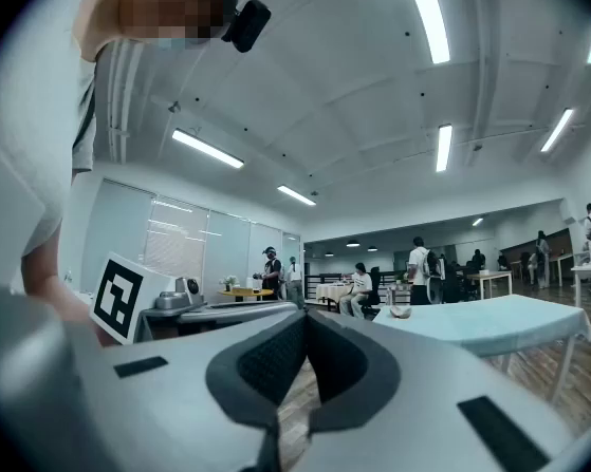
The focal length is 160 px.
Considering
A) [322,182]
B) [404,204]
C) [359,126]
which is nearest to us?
[359,126]

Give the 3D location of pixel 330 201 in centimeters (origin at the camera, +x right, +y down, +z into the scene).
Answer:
(115.5, -116.8, 516.2)

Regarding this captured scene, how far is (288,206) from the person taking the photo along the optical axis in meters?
5.070

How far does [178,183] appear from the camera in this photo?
2890 mm

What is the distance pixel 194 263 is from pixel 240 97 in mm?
3076

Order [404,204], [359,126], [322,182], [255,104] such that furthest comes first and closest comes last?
[322,182] → [404,204] → [359,126] → [255,104]

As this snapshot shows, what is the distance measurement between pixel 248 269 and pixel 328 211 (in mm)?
3090

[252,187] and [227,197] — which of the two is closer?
[227,197]

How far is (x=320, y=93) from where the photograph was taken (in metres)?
1.964

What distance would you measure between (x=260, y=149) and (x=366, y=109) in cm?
225.4

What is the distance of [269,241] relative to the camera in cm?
428.8

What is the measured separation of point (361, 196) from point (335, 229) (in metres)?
1.269

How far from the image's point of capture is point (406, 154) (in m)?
2.982

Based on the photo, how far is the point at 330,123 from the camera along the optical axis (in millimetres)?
2527

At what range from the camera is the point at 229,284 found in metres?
2.520

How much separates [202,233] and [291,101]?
2976mm

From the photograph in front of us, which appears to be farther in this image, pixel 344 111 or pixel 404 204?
pixel 404 204

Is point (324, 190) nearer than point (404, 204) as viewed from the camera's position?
No

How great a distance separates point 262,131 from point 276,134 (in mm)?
276

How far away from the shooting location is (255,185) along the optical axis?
427.5 cm

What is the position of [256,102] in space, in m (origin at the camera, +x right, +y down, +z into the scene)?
(-0.672, -2.177, 2.148)

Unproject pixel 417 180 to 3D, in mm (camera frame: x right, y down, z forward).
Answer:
(3119, -1460, 3346)

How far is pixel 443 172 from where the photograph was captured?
2870mm
